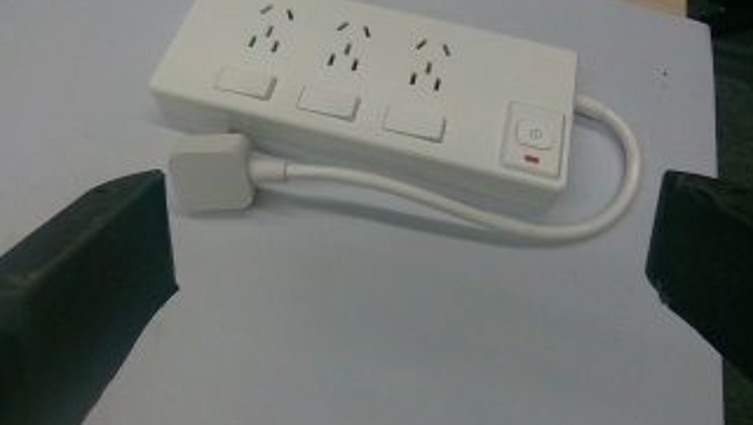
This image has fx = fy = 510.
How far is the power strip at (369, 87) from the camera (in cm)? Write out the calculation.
Real size ≈ 21.0 cm
Opposite edges: (171, 43), (569, 133)
Size in the image = √((569 − 171)² + (133 − 43)²) = 408 px
Depth = focal length × real size ÷ size in the image = 510 × 21.0 ÷ 408 = 26.2 cm
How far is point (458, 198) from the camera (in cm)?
26.0
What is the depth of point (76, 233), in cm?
7.0
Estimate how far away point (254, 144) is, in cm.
26.9
